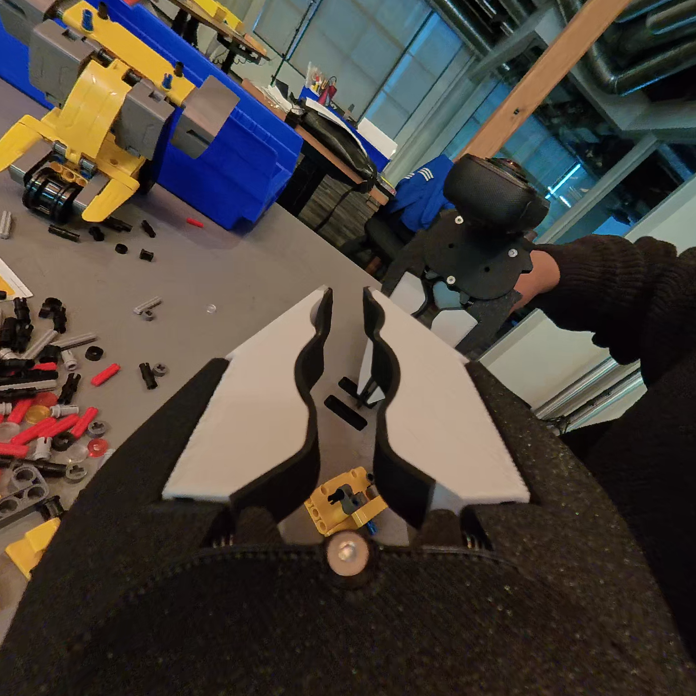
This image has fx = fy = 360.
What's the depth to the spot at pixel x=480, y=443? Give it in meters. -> The spot at pixel x=480, y=443 sits about 0.074 meters away.
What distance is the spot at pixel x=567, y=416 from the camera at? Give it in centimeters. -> It's roughly 273.1 centimeters from the lens.
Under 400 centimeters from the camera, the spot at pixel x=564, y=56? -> yes
